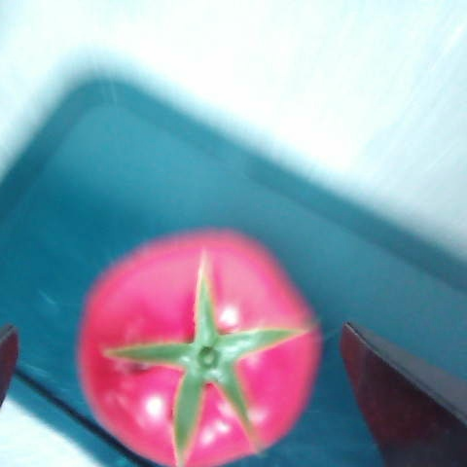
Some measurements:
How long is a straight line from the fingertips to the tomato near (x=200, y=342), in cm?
0.7cm.
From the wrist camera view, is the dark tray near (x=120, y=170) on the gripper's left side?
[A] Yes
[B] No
A
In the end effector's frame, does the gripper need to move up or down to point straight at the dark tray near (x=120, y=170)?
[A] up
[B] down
A
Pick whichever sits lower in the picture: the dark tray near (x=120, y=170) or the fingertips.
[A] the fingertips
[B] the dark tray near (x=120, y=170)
A
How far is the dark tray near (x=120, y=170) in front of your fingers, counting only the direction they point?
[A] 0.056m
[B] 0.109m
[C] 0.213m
B
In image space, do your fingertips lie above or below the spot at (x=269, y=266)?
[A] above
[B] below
B
